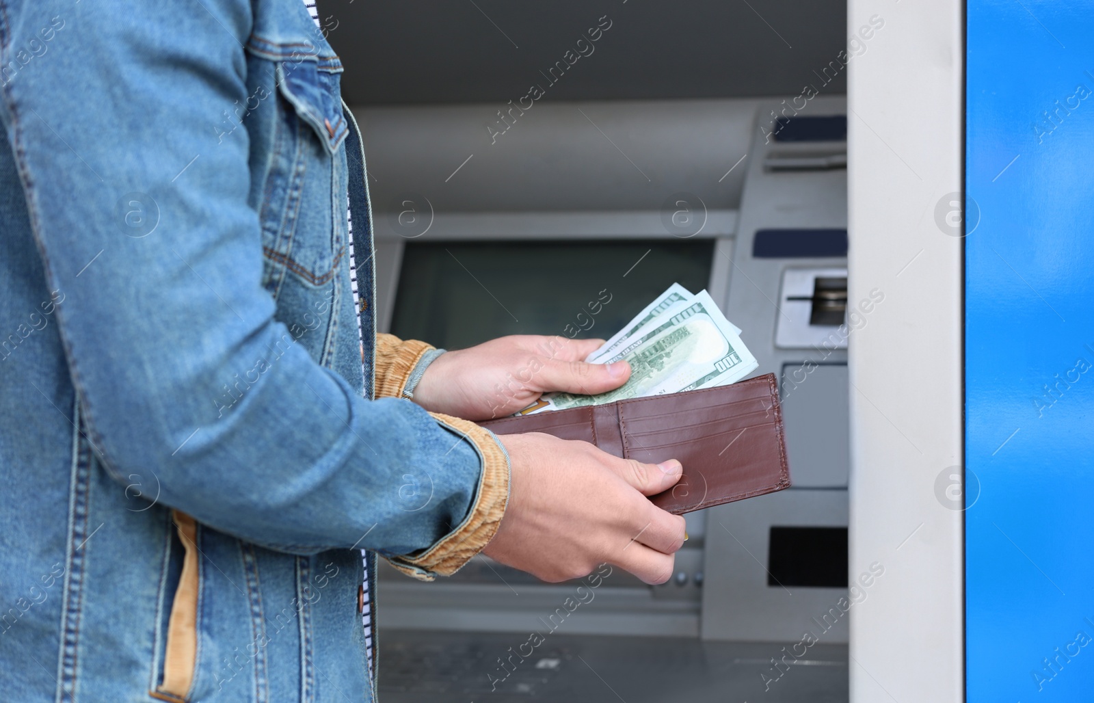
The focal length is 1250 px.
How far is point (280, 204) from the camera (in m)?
0.63
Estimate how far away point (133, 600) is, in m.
0.61
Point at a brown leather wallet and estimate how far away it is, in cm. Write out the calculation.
Pixel: (687, 435)
Opposite edges: (481, 424), (785, 448)
Size in the image = sqrt((785 - 481)**2 + (448 - 424)**2) = 305 px
Real size ~ 18.7 cm
Distance = focal length * real size / size in the image = 1250 * 18.7 / 305 = 76.6 cm
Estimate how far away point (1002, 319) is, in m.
0.77
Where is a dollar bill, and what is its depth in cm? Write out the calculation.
Pixel: (671, 357)
Opposite edges: (522, 412), (736, 333)
Size in the image = sqrt((736 - 522)**2 + (412 - 333)**2) = 228 px
Real size ~ 15.5 cm
Distance = focal length * real size / size in the image = 1250 * 15.5 / 228 = 85.0 cm
